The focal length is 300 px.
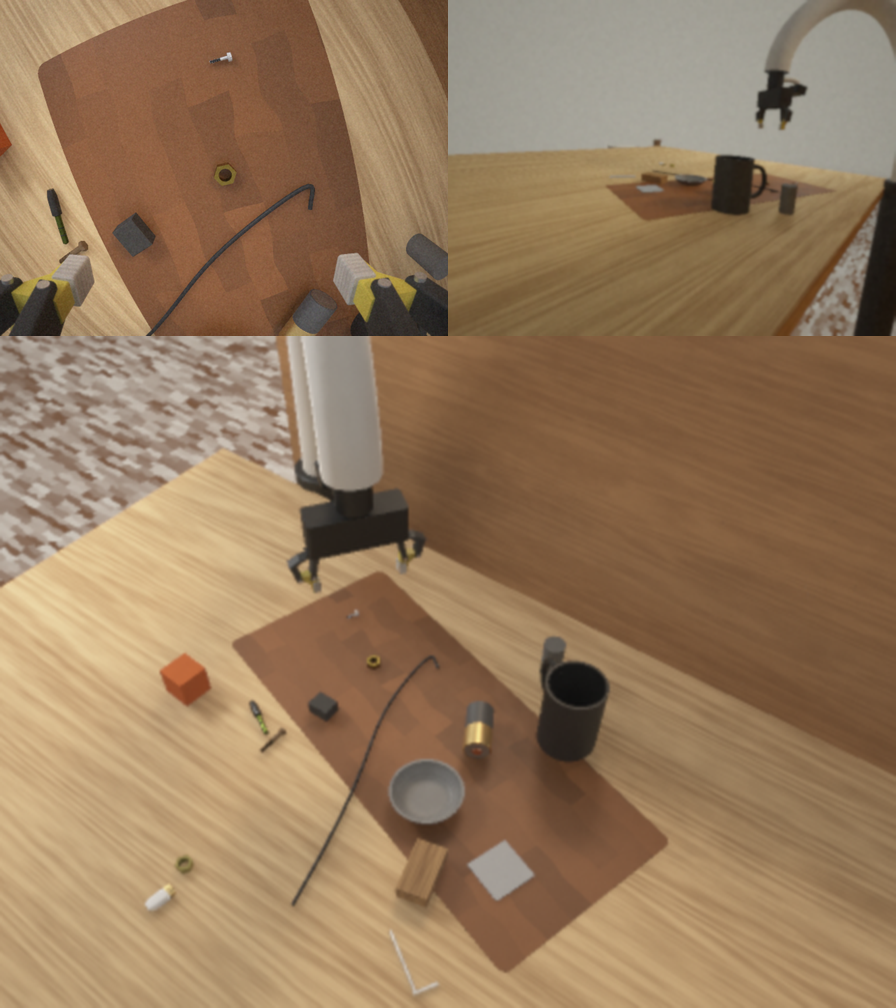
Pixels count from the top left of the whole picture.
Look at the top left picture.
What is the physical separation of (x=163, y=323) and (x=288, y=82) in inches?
10.37

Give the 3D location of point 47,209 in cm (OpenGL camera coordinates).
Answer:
(-16.8, -4.0, -25.0)

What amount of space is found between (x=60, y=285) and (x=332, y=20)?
0.257 m

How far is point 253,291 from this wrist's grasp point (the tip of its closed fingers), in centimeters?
19.5

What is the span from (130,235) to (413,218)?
0.277 m

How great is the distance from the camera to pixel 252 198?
253 millimetres

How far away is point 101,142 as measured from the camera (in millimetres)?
237

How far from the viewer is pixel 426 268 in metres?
0.235

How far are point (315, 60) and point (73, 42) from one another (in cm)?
20.4

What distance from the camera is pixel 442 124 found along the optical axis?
0.244m

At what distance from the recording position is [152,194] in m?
0.249

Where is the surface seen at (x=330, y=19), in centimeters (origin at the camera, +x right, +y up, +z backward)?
(9.0, 12.5, -22.0)

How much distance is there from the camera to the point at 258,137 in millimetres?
241

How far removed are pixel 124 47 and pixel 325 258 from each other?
26.1 centimetres

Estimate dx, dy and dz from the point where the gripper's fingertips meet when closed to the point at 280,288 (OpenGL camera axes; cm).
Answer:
(5.9, -8.0, -17.4)

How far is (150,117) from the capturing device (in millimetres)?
234

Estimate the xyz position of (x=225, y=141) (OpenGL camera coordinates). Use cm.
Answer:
(0.1, 2.1, -24.1)

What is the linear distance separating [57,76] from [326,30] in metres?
0.231

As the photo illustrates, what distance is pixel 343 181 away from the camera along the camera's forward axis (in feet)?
0.828

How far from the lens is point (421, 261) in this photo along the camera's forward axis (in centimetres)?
24.4
